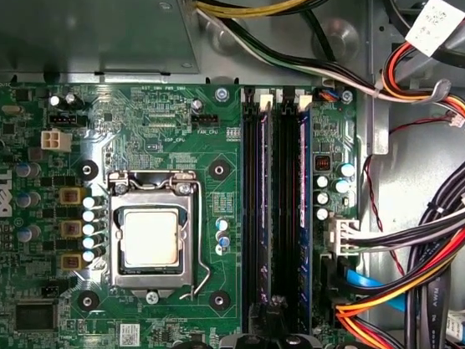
What's the CPU socket at (151, 202)'s width (cm)? Answer in JSON.
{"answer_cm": 4.6}

Measure longest side of the CPU socket at (151, 202). (Unit: cm) Answer in JSON.
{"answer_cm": 6.7}

How far does the CPU socket at (151, 202) lie from the point of view of this shot (cm)? Answer in JSON.
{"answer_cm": 18.4}

